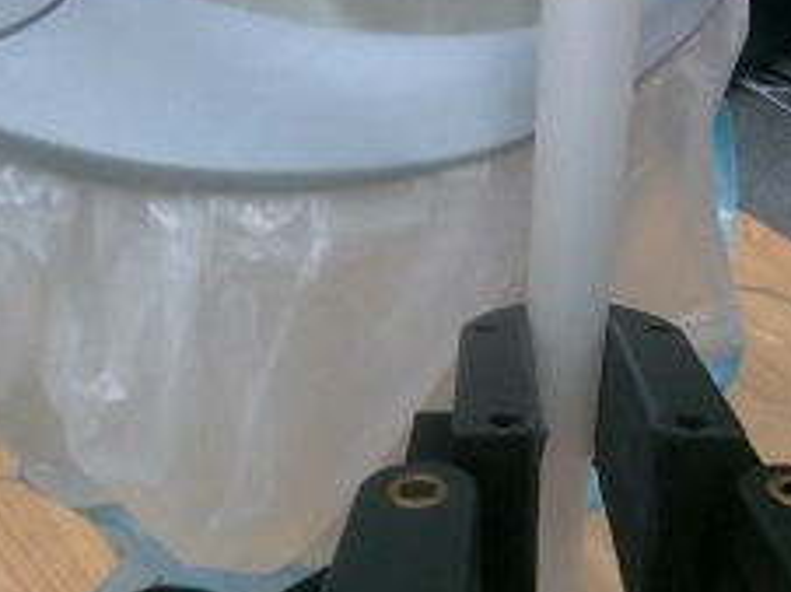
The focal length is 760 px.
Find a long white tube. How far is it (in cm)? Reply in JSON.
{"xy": [589, 169], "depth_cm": 9.4}
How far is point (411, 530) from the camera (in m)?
0.066
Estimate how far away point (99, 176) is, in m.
0.103
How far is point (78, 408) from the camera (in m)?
0.122
